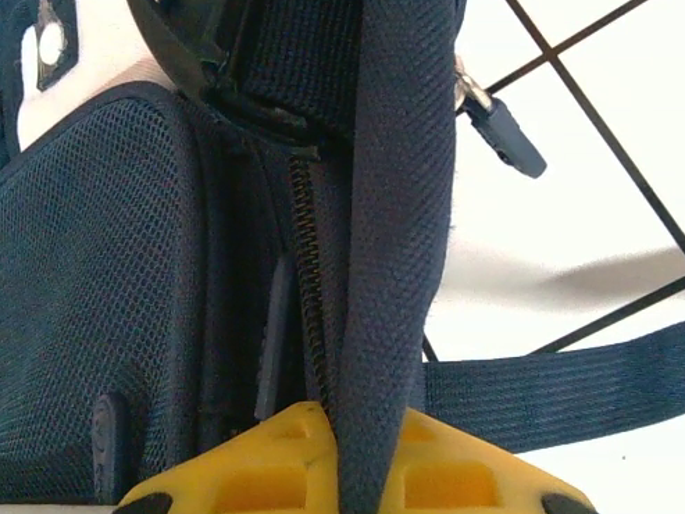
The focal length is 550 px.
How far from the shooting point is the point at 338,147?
8.0 centimetres

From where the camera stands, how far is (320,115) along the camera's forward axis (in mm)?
75

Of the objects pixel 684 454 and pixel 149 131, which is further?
pixel 684 454

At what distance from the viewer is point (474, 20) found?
0.227 meters

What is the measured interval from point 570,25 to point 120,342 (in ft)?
0.656

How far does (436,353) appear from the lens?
0.709 feet

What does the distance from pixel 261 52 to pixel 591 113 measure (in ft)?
0.567

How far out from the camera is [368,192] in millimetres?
67

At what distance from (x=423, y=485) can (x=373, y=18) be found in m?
0.060

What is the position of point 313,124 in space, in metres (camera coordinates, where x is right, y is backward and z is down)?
(-0.004, -0.077, -0.019)

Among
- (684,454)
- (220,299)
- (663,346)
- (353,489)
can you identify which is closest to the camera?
(353,489)

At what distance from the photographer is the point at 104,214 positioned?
0.465 ft

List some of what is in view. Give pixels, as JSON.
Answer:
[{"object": "mesh side panel", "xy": [63, 288]}]

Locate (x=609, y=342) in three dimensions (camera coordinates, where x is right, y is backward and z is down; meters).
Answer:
(0.095, -0.197, 0.030)

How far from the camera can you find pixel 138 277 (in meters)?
0.131

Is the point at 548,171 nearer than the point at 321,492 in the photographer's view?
No

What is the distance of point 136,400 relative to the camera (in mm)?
126

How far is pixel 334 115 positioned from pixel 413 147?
0.052ft
